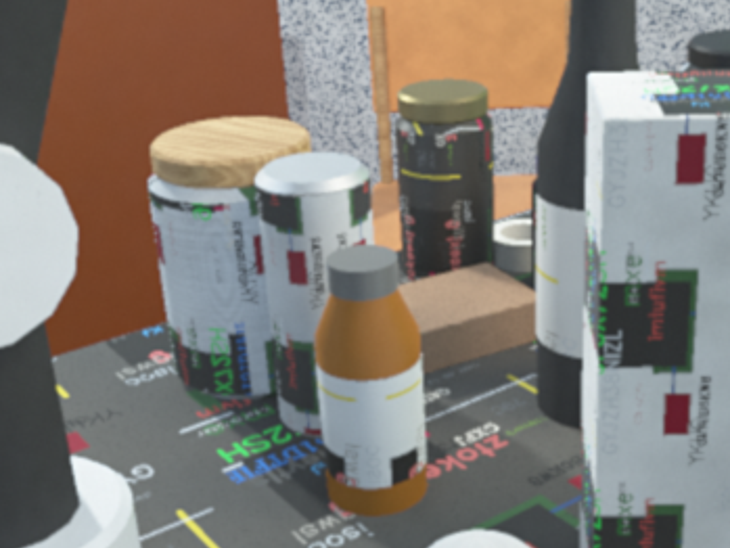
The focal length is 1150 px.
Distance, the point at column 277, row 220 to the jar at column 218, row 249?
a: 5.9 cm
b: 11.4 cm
a
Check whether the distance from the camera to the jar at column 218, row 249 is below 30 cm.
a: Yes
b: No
b
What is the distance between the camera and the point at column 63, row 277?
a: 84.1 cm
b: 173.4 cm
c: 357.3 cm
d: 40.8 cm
d
